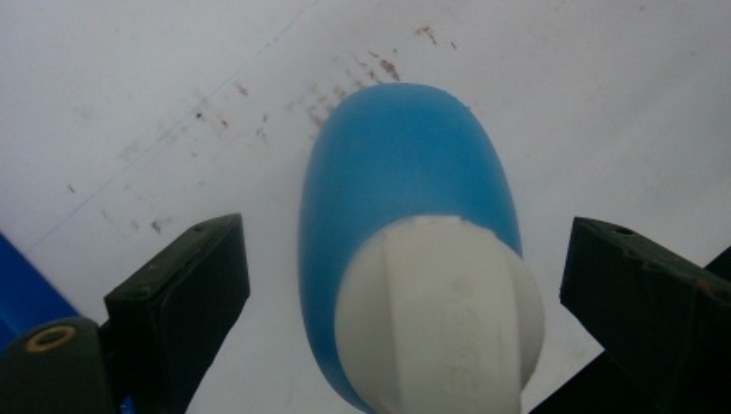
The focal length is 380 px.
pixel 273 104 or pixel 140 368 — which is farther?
pixel 273 104

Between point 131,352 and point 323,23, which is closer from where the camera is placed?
point 131,352

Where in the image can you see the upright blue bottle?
[406,181]

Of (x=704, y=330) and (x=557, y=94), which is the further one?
(x=557, y=94)

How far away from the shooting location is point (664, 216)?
0.252 m

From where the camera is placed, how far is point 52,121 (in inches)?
9.22

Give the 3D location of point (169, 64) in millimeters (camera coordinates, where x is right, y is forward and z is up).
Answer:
(-124, 235, 90)

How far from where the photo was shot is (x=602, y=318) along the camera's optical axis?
0.083 m

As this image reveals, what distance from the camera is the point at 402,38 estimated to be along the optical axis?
23.9 cm

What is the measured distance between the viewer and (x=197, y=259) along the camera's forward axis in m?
0.076

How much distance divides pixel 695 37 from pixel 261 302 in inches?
13.23

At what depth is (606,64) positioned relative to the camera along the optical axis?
9.65 inches

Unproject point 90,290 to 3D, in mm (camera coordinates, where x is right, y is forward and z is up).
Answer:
(-178, 240, -54)

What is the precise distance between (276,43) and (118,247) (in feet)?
0.543

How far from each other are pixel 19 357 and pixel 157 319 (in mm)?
18

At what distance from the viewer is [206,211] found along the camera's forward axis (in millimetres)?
240

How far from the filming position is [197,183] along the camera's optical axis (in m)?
0.239

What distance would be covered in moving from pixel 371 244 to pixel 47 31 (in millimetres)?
285
